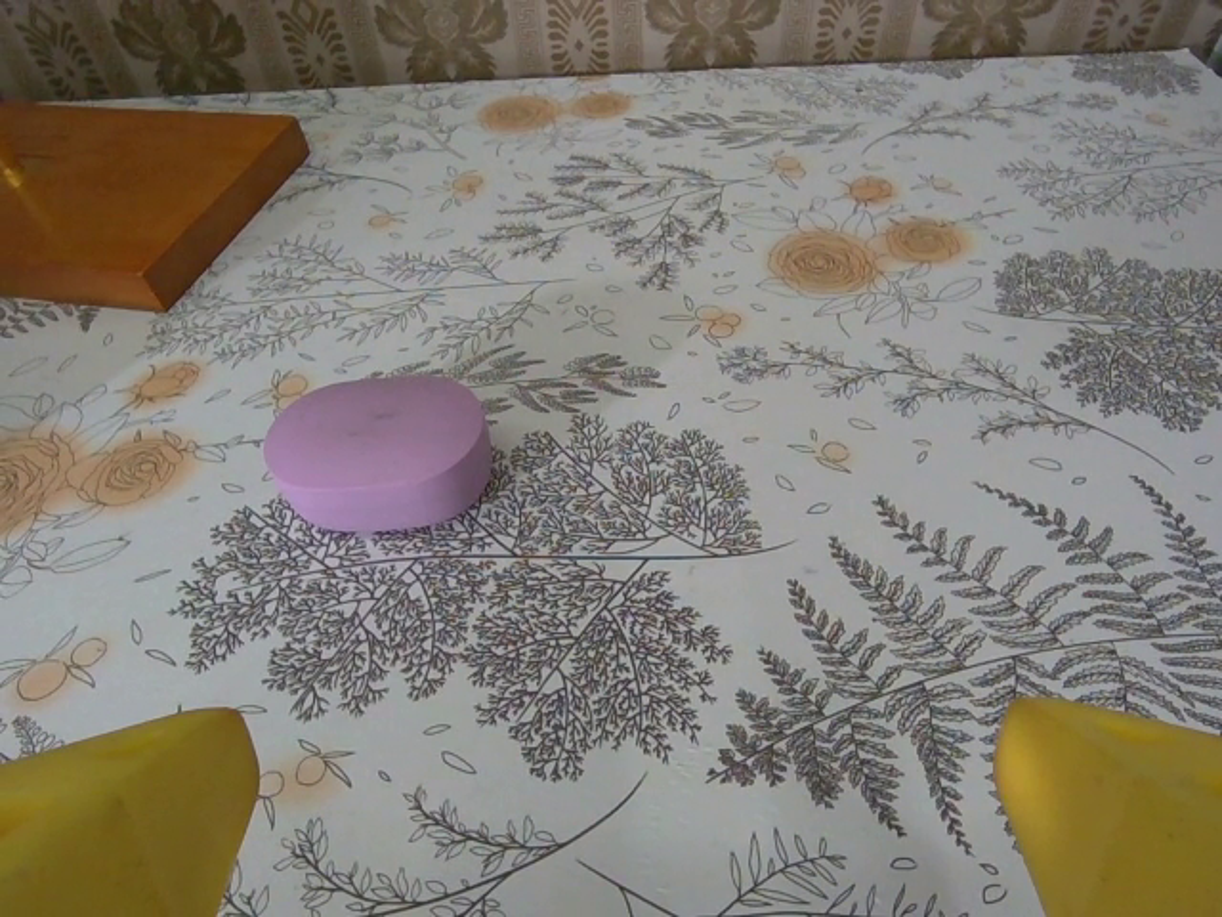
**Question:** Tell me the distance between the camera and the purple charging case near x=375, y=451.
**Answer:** Around 192 mm

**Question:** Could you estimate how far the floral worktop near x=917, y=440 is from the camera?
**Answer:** Around 219 mm

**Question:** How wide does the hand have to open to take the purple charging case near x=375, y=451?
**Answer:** Around 58 mm

